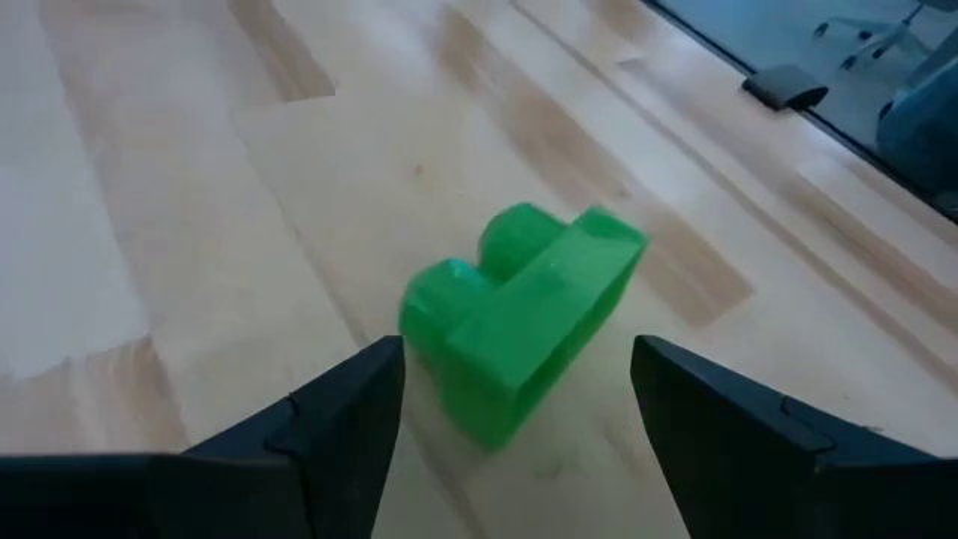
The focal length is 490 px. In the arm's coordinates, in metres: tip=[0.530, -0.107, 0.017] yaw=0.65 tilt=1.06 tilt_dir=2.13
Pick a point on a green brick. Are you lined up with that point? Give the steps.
Green brick: pixel (515, 324)
Going straight down, the gripper lands at: (526, 358)
Error right in the picture ≈ -0.004 m
Error up in the picture ≈ 0.004 m
Picture right, in the arm's axes = (cos(yaw), sin(yaw)) = (cos(0.65), sin(0.65)) = (0.796, 0.605)
Picture up, in the arm's axes = (-sin(yaw), cos(yaw)) = (-0.605, 0.796)
Move = error right × picture right + error up × picture up = -0.004 × (0.796, 0.605) + 0.004 × (-0.605, 0.796) = (-0.006, 0.001) m
Goal = tip + move = (0.530, -0.107) + (-0.006, 0.001) = (0.524, -0.106) m
Distance to move = √((-0.006)² + 0.001²) = 0.006 m
Lined up (within 0.02 m)? 0.006 < 0.02, so yes
